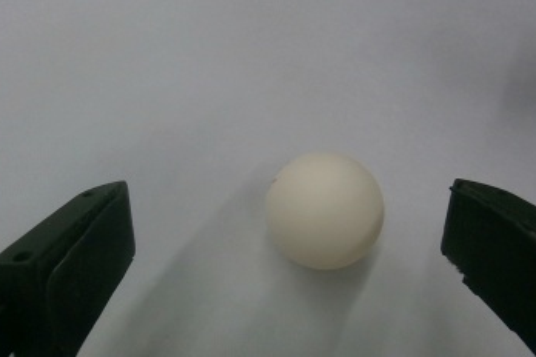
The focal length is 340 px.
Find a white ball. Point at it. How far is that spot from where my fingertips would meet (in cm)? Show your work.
Where the fingertips would meet: pixel (282, 194), depth ≈ 11.4 cm
White ball: pixel (322, 199), depth ≈ 10.0 cm
Ahead = object depth − fingertip depth = 10.0 − 11.4 = -1.4 cm
Right of the fingertips ≈ 1.1 cm
Down from the fingertips ≈ 0.1 cm
Distance = √(ahead² + right² + down²) = √((-1.4)² + 1.1² + 0.1²) = 1.8 cm
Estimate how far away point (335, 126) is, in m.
0.175
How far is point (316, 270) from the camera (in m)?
0.125
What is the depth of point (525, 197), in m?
0.157
